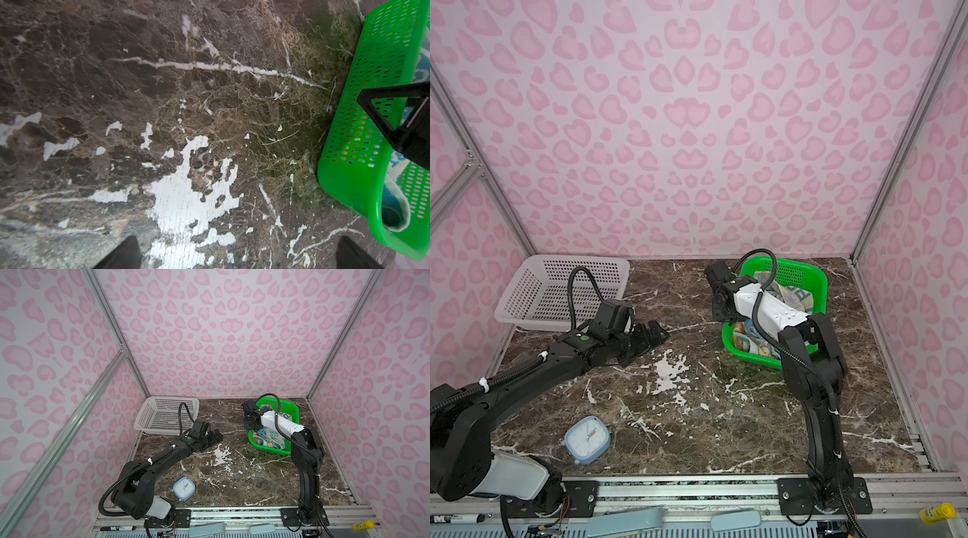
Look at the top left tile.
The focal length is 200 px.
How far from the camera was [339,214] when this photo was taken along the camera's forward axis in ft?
1.107

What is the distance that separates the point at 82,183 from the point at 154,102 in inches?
2.96

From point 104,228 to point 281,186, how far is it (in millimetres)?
194

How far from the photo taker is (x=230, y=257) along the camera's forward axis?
0.753ft

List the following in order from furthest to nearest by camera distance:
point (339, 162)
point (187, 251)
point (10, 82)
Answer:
1. point (339, 162)
2. point (187, 251)
3. point (10, 82)

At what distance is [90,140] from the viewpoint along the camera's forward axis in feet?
0.523

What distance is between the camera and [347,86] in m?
0.297

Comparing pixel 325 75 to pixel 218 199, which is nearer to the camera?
pixel 218 199

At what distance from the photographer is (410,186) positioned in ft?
1.028

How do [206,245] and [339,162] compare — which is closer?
[206,245]

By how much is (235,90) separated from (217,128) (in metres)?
0.043

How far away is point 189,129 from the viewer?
0.195 metres

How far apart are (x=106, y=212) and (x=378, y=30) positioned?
1.351 ft

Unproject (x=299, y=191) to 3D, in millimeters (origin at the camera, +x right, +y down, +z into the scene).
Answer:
(119, 75, 279)

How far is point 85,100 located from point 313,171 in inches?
11.17

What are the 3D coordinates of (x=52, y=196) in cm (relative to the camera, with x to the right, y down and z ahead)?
(-10.9, 3.9, 15.2)

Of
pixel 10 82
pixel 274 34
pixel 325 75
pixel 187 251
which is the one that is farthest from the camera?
pixel 325 75

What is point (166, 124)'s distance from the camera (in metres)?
0.184

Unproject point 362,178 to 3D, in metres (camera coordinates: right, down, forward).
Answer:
(0.173, 0.048, 0.223)

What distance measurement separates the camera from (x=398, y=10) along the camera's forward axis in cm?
27.0

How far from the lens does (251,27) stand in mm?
218

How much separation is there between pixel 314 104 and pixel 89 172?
10.74 inches

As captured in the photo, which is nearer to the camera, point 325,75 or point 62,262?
point 62,262
